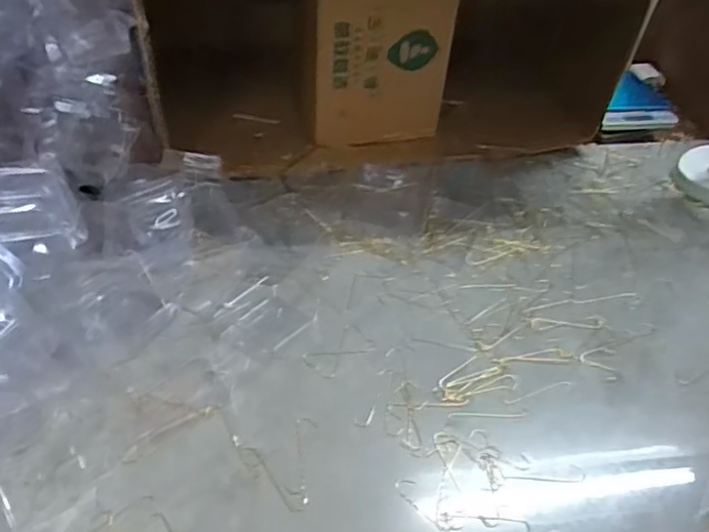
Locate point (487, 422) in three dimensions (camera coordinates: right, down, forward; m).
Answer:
(0.102, 0.123, 0.473)

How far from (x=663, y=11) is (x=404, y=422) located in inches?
32.90

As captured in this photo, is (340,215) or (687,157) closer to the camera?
(340,215)

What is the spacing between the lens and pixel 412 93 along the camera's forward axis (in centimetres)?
74.3

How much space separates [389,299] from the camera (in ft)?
1.87

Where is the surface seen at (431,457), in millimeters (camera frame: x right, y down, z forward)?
(56, 142, 442)

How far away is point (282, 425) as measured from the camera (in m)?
0.45

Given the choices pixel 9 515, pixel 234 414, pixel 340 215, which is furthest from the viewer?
pixel 340 215

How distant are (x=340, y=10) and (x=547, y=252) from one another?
0.32 meters

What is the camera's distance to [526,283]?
60.2 centimetres

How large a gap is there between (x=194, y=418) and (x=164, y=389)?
0.122 feet

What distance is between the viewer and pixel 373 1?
67.5 centimetres

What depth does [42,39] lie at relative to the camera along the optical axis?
0.61m

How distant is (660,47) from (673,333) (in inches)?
23.94

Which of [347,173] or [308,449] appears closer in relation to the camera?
[308,449]

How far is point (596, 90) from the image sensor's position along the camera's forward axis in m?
0.77

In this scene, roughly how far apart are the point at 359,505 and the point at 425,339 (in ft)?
0.56

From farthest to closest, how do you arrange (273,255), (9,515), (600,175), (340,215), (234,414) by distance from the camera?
(600,175)
(340,215)
(273,255)
(234,414)
(9,515)

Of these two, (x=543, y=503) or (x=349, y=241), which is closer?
(x=543, y=503)

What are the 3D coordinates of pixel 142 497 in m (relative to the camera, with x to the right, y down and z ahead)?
(-0.144, 0.158, 0.397)

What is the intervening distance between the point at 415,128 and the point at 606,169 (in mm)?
231

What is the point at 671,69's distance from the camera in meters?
1.00

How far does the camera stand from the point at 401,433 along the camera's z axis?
0.46m
